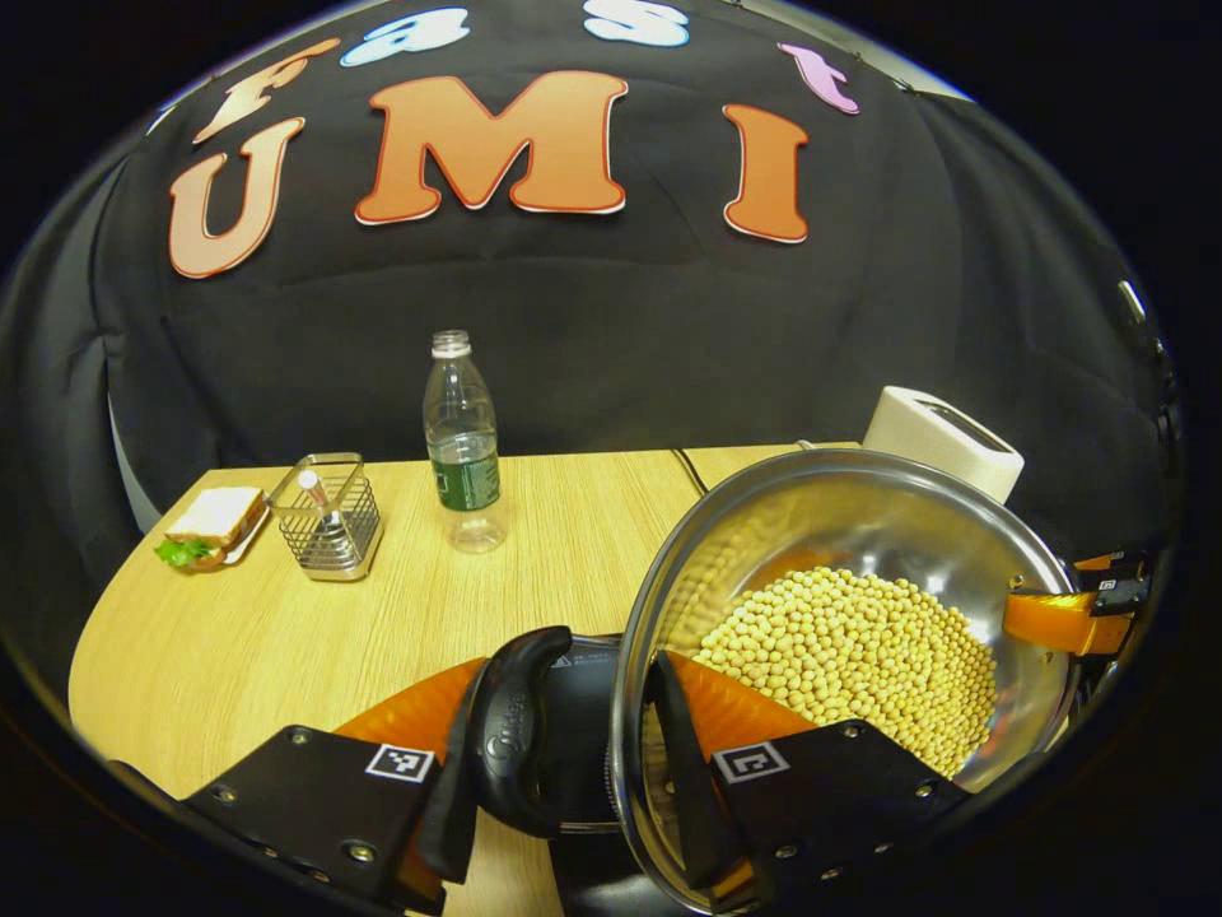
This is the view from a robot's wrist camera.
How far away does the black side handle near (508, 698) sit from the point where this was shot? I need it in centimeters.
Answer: I'd say 10.0 cm.
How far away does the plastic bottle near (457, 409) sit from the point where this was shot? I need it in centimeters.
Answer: I'd say 31.3 cm.
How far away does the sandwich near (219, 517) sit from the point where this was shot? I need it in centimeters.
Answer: I'd say 32.9 cm.
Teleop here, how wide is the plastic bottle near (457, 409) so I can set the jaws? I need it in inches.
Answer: Maybe 2.3 in.
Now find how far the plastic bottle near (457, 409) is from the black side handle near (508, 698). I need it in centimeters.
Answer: Estimated: 25.8 cm.
